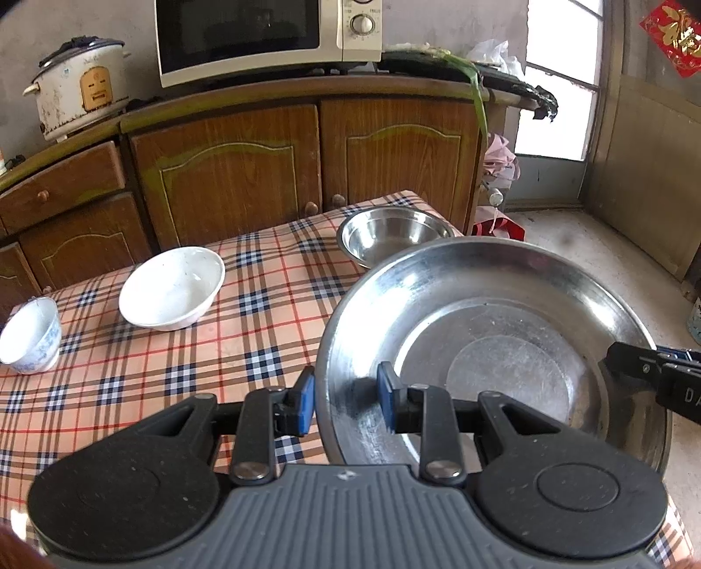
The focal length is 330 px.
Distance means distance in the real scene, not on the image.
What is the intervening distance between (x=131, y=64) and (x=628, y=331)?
1.27 metres

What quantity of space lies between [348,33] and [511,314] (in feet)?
2.13

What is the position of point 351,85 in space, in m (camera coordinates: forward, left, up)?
(0.531, -0.003, 0.410)

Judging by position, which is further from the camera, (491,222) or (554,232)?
(554,232)

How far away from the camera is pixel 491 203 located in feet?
2.44

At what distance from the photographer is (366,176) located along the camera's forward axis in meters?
0.67

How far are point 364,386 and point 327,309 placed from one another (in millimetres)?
262

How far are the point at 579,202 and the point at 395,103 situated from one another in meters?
1.94

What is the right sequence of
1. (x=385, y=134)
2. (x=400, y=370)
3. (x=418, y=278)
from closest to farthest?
(x=400, y=370)
(x=418, y=278)
(x=385, y=134)

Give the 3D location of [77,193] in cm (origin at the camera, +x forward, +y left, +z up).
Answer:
(47.0, 55.6, 21.5)

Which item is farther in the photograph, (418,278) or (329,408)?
(418,278)

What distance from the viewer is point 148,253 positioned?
64.5 centimetres

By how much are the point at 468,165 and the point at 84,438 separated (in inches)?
35.11

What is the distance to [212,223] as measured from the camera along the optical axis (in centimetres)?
64.3

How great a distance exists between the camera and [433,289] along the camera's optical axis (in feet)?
0.67

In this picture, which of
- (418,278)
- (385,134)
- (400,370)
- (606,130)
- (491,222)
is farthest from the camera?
(606,130)

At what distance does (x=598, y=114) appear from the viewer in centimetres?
137.1

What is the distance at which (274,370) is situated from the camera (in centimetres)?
35.2

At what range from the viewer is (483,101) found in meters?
0.61

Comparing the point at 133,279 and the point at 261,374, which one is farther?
the point at 133,279

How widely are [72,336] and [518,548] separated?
0.57 metres

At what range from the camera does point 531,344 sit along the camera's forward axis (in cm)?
18.2

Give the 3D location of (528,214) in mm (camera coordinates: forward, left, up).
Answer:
(1621, -1018, 479)
